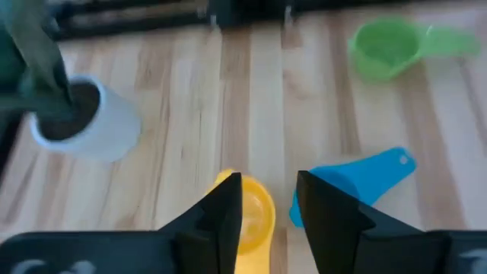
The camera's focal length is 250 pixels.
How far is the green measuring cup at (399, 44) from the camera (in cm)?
31.8
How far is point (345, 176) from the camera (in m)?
0.254
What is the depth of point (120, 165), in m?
0.329
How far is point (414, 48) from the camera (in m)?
0.306
